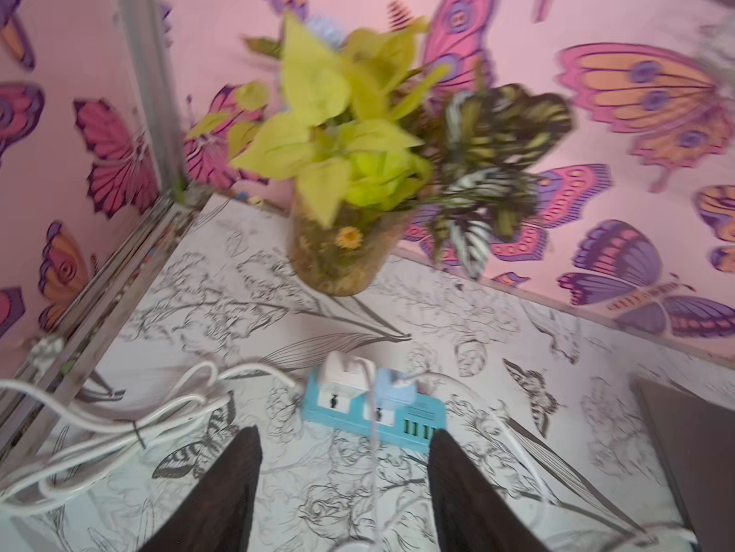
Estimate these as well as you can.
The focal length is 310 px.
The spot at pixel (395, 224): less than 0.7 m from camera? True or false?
True.
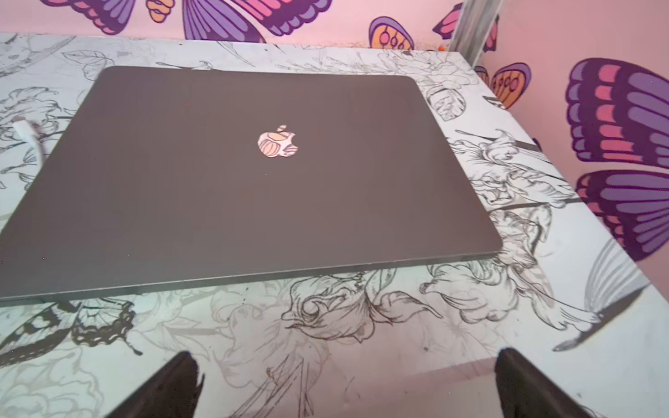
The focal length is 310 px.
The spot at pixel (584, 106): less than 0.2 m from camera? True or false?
False.
